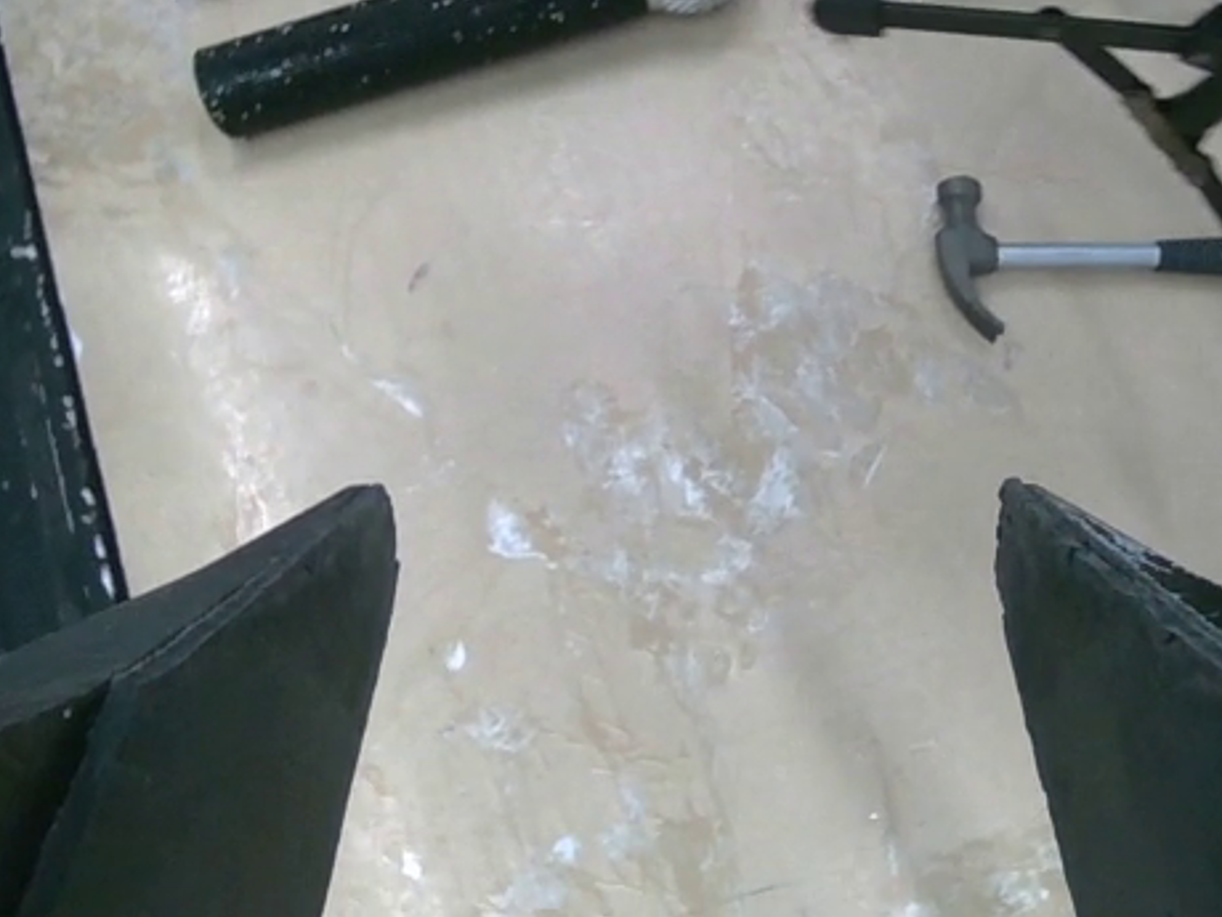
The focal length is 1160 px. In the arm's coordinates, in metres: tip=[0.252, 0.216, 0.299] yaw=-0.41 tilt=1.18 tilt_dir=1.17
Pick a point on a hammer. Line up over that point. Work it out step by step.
Hammer: at (973, 253)
Where the gripper would land: (720, 662)
Error right in the picture: about 0.099 m
Error up in the picture: about 0.151 m
Picture right, in the arm's axes = (cos(yaw), sin(yaw)) = (cos(-0.41), sin(-0.41)) = (0.917, -0.399)
Picture up, in the arm's axes = (-sin(yaw), cos(yaw)) = (0.399, 0.917)
Move = error right * picture right + error up * picture up = 0.099 * (0.917, -0.399) + 0.151 * (0.399, 0.917) = (0.151, 0.099) m
Goal = tip + move = (0.252, 0.216) + (0.151, 0.099) = (0.403, 0.315) m
Length of the move = sqrt(0.151^2 + 0.099^2) = 0.181 m
Lined up before the move (within 0.02 m)? 0.181 >= 0.02, so no
